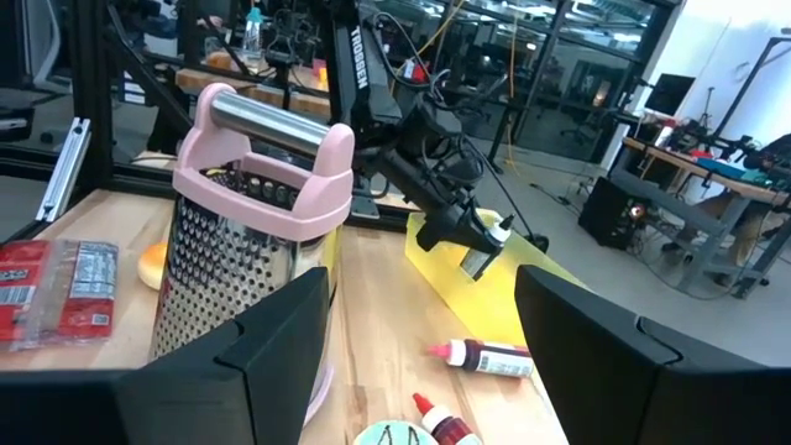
Q1. A stop to keep the bottle located at (487, 357) from being shoved away by the gripper should go on which side of the bottle located at (487, 357), right or left, in the camera's view?
A1. right

Q2. Someone who gets it wrong says the bottle located at (487, 357) is on which side of the gripper in the camera view, right or left?
A2. left

